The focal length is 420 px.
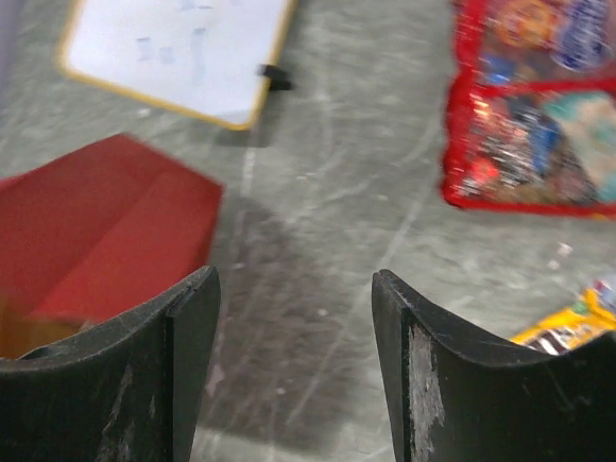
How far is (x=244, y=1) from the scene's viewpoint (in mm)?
449

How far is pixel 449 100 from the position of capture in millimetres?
355

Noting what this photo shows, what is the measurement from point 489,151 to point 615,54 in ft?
0.341

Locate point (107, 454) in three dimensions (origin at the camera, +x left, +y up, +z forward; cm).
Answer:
(3.4, -3.8, 7.1)

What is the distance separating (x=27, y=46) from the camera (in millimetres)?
685

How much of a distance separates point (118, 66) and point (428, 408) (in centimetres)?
47.0

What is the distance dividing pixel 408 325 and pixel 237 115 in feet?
1.321

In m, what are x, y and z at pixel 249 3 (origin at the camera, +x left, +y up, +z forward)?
(0.064, 0.248, 0.450)

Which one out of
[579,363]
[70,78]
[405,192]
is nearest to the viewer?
[579,363]

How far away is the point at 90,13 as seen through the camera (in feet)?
1.407

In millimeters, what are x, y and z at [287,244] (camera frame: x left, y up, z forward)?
(22, -15, 454)

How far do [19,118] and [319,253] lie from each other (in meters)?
0.570

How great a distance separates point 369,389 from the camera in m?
0.402

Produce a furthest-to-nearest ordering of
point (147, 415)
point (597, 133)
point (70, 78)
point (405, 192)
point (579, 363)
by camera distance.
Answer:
1. point (70, 78)
2. point (405, 192)
3. point (597, 133)
4. point (147, 415)
5. point (579, 363)

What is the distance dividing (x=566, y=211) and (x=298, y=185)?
0.253 metres

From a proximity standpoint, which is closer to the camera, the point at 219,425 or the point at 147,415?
the point at 147,415

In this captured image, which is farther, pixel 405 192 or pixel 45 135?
pixel 45 135

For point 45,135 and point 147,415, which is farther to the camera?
point 45,135

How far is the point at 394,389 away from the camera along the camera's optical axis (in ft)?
0.355

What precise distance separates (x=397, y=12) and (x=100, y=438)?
468mm

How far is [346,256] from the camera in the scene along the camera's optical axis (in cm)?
42.6

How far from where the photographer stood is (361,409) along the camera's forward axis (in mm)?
402

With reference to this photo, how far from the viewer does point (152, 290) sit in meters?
0.290
